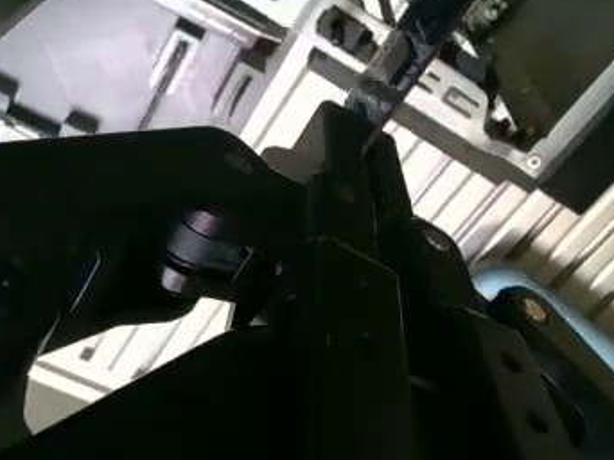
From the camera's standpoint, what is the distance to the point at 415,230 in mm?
121

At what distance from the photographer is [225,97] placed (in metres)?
0.373

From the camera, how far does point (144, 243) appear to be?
100 mm

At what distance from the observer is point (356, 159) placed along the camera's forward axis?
133 mm

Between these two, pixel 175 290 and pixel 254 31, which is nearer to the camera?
pixel 175 290

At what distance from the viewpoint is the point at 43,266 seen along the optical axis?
7.8 cm

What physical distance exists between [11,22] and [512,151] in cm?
20.6

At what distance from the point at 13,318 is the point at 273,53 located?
32.1 centimetres

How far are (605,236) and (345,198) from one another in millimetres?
380

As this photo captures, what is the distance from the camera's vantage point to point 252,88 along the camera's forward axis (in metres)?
0.367

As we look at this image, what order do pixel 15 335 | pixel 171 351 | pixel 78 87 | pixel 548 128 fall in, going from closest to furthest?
pixel 15 335, pixel 548 128, pixel 78 87, pixel 171 351

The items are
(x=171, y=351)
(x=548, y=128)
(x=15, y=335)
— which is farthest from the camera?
(x=171, y=351)

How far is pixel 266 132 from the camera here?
0.407 metres

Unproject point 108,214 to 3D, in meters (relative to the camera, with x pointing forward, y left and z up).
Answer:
(0.090, 0.025, 0.002)

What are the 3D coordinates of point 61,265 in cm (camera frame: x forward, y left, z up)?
(8.0, 2.7, -0.4)

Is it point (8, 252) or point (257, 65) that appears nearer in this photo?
point (8, 252)

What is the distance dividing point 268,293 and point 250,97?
279mm

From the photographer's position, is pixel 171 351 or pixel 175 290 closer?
pixel 175 290

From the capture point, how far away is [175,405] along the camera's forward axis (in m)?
0.075

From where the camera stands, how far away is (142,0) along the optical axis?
0.356 m

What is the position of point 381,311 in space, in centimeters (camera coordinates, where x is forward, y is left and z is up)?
(8.8, -0.9, -1.0)

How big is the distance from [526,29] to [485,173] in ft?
0.341

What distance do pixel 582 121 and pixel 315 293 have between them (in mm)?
164
